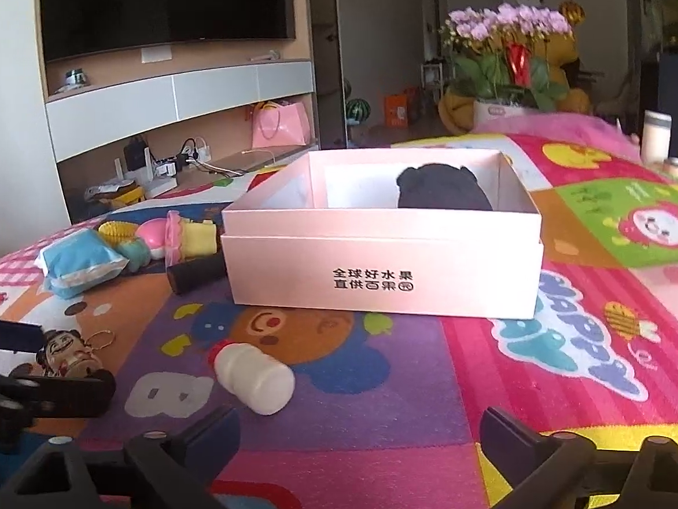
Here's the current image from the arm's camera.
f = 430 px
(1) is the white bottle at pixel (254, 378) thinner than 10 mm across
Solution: No.
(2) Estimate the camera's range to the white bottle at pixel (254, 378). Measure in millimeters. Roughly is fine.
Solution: I'd say 190 mm.
